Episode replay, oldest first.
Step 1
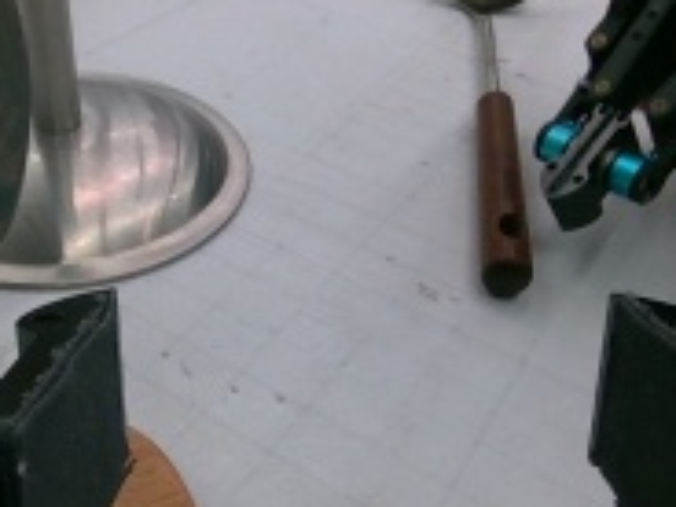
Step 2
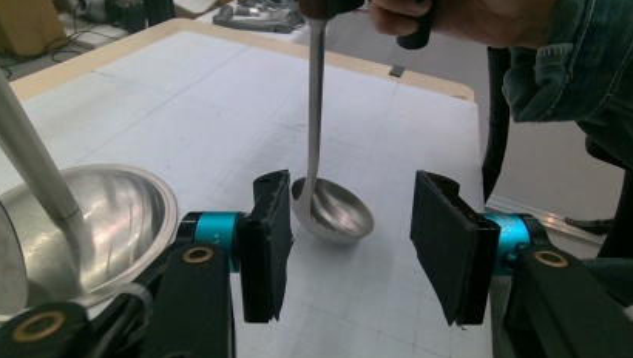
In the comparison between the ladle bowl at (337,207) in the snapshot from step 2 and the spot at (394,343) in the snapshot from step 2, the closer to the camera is the spot at (394,343) in the snapshot from step 2.
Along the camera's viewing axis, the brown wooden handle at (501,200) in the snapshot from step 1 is 306 mm out.
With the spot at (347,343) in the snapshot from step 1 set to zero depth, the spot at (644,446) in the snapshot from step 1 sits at -166 mm.
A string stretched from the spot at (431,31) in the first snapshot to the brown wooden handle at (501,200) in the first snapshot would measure 185 mm.
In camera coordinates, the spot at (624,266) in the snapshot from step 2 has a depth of 351 mm.
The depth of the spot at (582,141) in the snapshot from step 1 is 293 mm.
